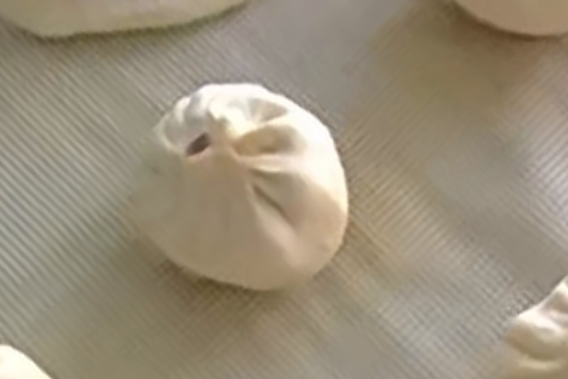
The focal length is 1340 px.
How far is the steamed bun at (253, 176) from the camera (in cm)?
33.9
